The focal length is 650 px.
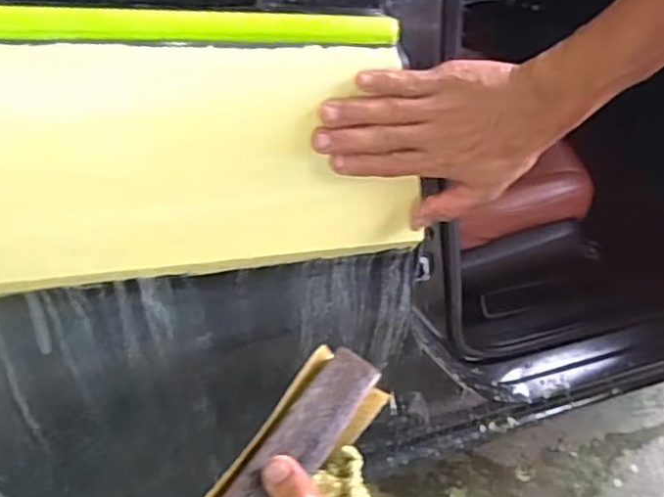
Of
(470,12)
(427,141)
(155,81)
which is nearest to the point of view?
(155,81)

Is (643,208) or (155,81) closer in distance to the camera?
(155,81)

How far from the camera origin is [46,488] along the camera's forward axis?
65.3 cm

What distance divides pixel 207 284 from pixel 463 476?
0.881 m

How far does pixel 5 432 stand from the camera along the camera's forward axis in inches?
22.00

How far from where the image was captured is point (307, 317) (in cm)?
60.1

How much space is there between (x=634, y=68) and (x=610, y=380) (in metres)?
0.838

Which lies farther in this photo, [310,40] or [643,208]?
[643,208]

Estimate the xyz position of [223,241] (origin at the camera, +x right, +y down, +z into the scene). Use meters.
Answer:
(-0.084, -0.005, 0.507)

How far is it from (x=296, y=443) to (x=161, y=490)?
392 mm

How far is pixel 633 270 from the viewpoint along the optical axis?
123.7cm

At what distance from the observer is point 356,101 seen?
19.17 inches

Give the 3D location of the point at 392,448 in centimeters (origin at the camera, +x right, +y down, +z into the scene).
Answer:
(9.5, 31.6, 99.2)

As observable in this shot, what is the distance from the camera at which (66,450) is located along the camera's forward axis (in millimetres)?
610

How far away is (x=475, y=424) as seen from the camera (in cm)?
105.2

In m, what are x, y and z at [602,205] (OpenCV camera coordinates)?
(0.522, -0.080, 1.245)

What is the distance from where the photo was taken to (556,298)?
46.97 inches

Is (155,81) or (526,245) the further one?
(526,245)

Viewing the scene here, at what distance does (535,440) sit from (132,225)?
3.568 feet

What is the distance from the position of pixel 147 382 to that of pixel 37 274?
162 mm

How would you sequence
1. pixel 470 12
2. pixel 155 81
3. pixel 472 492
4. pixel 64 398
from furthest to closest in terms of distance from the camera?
pixel 470 12, pixel 472 492, pixel 64 398, pixel 155 81

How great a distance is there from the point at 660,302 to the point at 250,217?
3.284 feet

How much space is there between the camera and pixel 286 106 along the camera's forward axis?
47.8 centimetres
